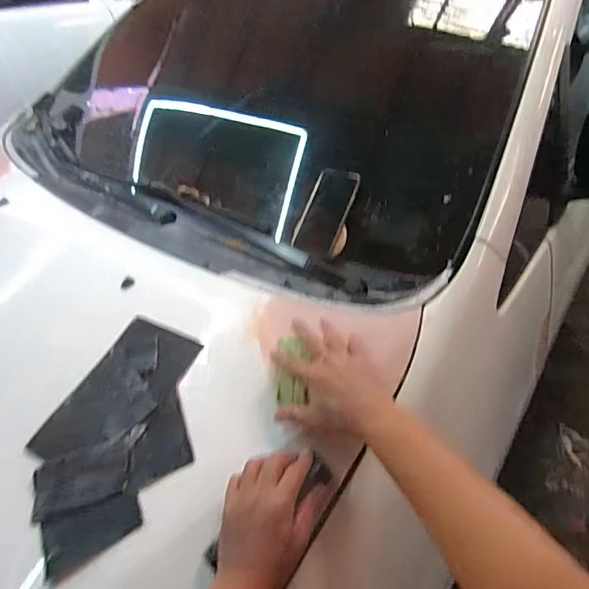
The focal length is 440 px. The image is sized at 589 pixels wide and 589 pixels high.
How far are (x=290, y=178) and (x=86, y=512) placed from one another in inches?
58.81

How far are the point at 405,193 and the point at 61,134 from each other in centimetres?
104.1

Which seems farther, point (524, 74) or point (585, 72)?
point (585, 72)

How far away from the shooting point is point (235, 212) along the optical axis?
89.6cm

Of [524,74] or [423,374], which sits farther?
[524,74]

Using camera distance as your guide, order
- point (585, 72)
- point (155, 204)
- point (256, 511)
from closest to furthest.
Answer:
point (256, 511) < point (155, 204) < point (585, 72)

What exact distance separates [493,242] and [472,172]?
136mm

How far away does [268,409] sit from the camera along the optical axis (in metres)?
0.623

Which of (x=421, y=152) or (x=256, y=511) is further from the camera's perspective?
(x=421, y=152)

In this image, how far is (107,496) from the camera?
587 mm

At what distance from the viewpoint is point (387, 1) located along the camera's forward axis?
2163 mm

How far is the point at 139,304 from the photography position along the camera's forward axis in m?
0.772

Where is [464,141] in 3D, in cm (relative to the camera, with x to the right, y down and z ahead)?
(31.1, -27.9, 76.0)

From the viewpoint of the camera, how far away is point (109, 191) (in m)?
1.043

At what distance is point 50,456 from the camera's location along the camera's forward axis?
628 millimetres

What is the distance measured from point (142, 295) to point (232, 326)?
0.189 metres

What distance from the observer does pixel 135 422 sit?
2.094 feet

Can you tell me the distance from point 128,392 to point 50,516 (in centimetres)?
16.1

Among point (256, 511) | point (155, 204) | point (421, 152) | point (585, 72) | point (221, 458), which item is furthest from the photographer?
point (585, 72)

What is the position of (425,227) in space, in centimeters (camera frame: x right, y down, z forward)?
(23.2, -12.0, 75.5)

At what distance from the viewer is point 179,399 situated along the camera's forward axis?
651 mm

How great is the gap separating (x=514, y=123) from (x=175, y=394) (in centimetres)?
72.4

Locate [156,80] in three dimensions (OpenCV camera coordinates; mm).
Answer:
(-792, -1239, 2515)
